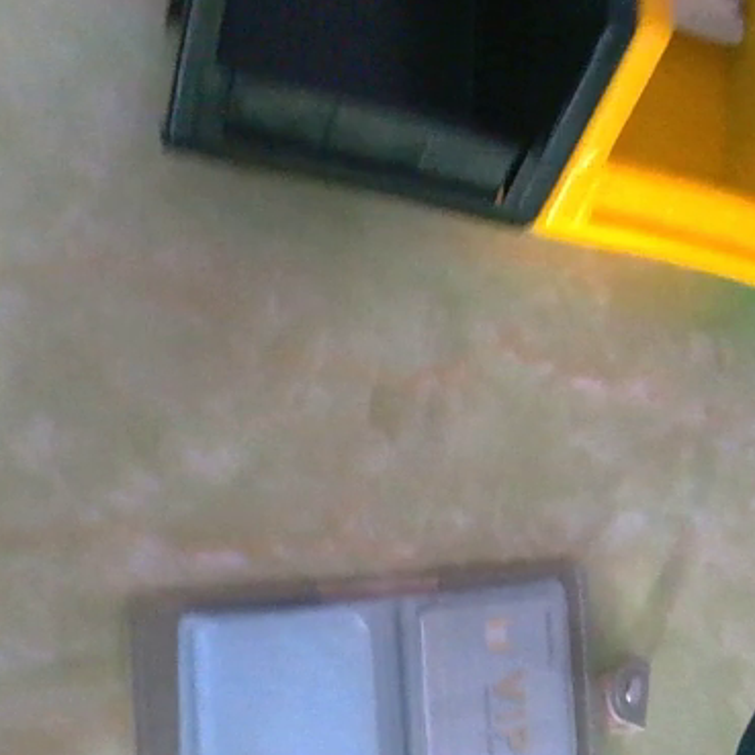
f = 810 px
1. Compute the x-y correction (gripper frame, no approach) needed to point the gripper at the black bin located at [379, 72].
0.7 centimetres right, then 5.0 centimetres up
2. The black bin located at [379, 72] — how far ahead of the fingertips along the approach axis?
About 23.3 centimetres
